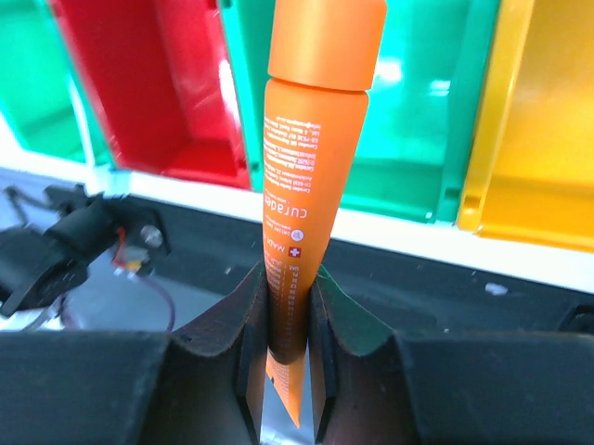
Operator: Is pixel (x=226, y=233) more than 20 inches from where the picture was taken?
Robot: no
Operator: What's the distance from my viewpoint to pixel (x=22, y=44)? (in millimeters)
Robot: approximately 302 millimeters
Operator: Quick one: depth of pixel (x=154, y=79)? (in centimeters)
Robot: approximately 29.0 centimeters
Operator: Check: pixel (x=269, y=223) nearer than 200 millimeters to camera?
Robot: yes
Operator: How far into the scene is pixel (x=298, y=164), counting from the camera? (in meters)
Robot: approximately 0.095 meters
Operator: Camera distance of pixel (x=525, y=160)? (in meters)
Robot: approximately 0.228 meters
